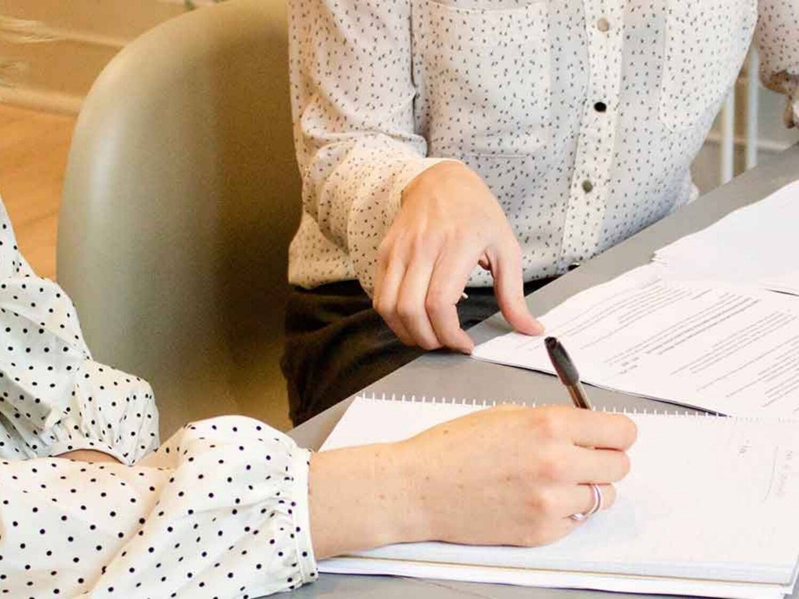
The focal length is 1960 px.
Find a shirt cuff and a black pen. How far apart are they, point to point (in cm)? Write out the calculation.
Shirt cuff: at (303, 518), depth ~ 118.0 cm
Black pen: at (566, 372), depth ~ 122.5 cm
Difference in the image plane ~ 18.4 cm
Depth difference = 122.5 - 118.0 = 4.5 cm
Distance = sqrt(difference in the image plane**2 + depth difference**2) = sqrt(18.4**2 + 4.5**2) = 18.9 cm
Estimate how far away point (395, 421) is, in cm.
132.4
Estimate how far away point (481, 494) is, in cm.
118.2
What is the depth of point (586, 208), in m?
1.79
